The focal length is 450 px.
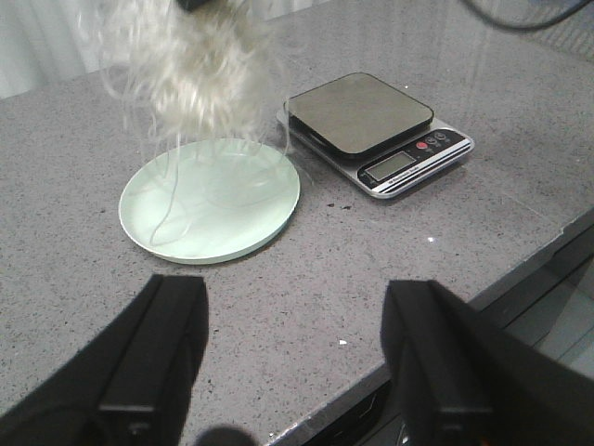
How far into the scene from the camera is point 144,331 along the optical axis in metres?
0.09

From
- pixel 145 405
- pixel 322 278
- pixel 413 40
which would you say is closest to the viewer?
pixel 145 405

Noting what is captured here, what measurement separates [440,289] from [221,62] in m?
0.28

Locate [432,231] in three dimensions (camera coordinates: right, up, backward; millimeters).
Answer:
(130, -28, -439)

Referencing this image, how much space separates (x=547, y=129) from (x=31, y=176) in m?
0.61

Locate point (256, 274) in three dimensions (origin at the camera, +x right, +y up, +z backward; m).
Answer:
(-0.037, -0.065, -0.410)

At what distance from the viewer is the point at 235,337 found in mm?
365

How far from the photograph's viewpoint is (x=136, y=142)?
0.58 m

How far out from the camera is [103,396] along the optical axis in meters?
0.07

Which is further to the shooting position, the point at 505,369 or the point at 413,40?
the point at 413,40

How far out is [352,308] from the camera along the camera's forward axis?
38.0cm

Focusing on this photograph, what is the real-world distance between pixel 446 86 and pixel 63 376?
64.3cm

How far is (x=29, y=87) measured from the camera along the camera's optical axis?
70.7 centimetres

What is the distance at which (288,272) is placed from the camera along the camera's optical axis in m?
0.41

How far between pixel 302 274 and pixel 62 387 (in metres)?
0.34

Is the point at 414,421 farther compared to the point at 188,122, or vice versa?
the point at 188,122

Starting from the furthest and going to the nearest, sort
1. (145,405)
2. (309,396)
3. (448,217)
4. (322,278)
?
(448,217) > (322,278) > (309,396) > (145,405)

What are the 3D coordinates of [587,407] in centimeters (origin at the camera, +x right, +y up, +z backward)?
(4.1, -2.9, -6.5)

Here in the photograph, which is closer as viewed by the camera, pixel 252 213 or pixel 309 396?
pixel 309 396

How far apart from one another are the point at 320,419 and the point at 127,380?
11.17 inches

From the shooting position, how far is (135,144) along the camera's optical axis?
0.57m

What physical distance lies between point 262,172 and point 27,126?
0.35 m

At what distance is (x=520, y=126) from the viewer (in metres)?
0.56
